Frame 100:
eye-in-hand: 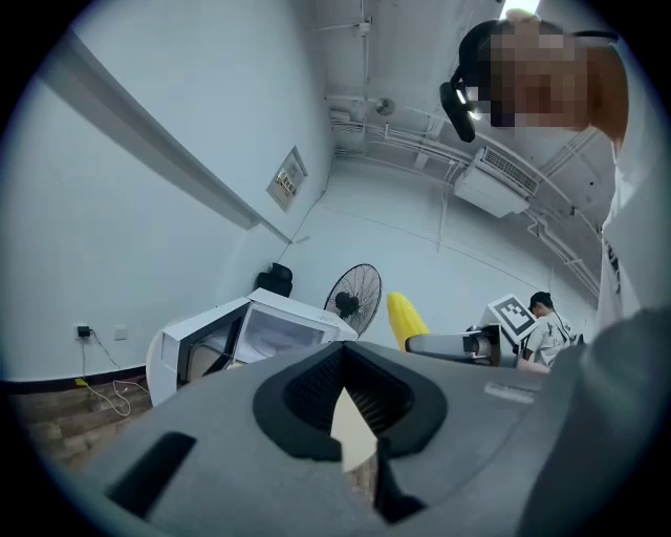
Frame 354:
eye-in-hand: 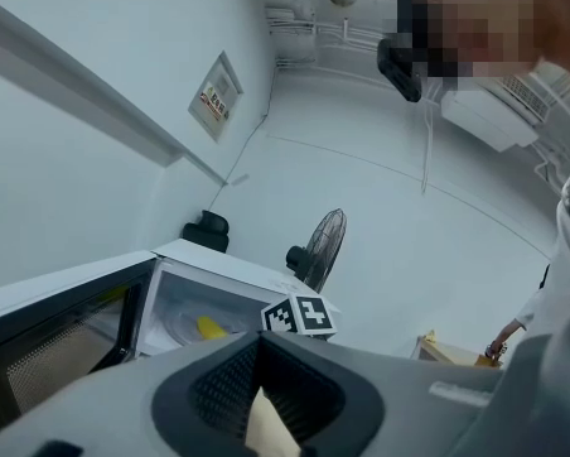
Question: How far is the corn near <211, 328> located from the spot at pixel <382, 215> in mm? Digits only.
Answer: 1728

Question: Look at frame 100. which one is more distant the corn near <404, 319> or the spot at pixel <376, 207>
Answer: spot at pixel <376, 207>

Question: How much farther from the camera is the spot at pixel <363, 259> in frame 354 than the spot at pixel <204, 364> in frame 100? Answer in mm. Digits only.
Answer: 1407

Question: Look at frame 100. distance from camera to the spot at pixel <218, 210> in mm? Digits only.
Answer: 1003

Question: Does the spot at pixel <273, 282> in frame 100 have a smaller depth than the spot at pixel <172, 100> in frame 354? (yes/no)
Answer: No

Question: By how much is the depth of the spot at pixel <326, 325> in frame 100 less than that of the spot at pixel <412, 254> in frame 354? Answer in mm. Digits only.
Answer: 1063

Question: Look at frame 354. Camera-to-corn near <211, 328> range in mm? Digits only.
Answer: 428

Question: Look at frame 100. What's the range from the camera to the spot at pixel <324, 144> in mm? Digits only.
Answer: 1786

